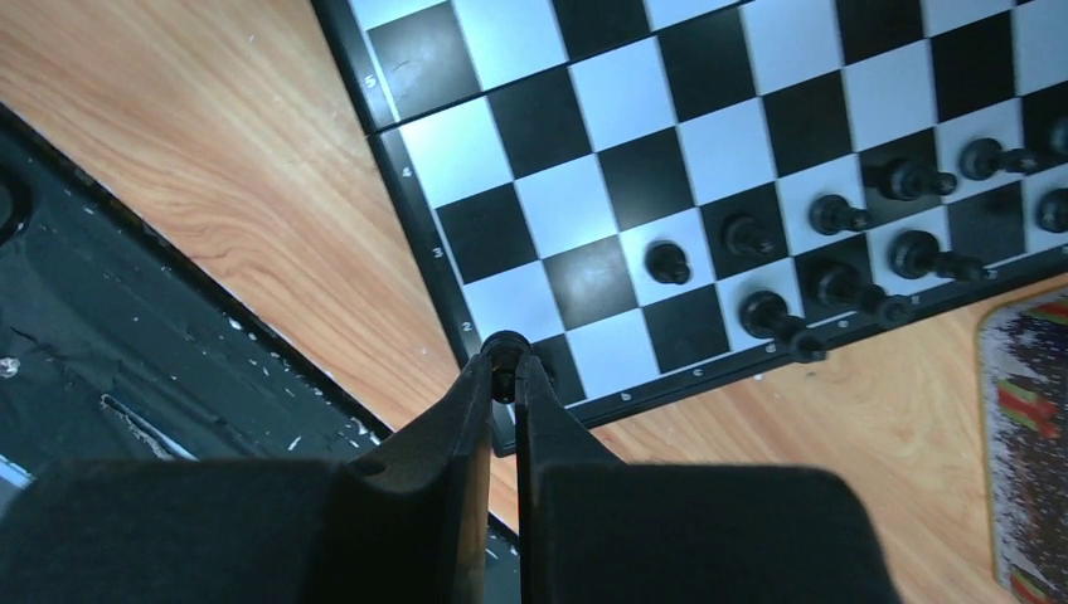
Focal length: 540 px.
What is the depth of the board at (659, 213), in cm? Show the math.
True span ≈ 25.1 cm
Edge pixels: (398, 213), (1037, 213)
Span in the image = 1037 − 398 = 639 px
Depth = focal length × true span ÷ span in the image = 540 × 25.1 ÷ 639 = 21.2 cm
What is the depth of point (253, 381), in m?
0.235
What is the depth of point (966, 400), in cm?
25.6
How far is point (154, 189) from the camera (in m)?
0.211
